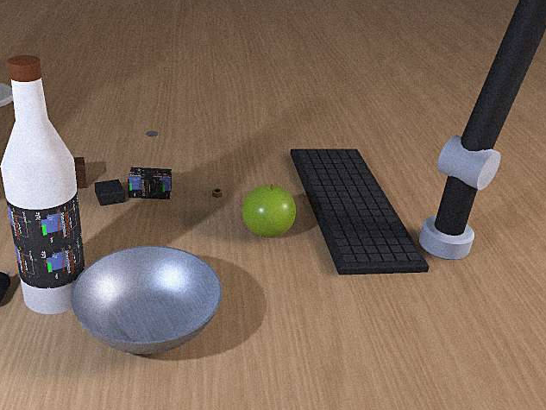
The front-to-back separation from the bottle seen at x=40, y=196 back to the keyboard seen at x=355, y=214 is thirty-one centimetres.
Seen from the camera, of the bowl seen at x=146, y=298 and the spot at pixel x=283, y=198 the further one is the spot at pixel x=283, y=198.
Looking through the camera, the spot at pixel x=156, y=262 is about seventy-five centimetres away.
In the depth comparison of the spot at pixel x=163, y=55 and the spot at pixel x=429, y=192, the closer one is the spot at pixel x=429, y=192.
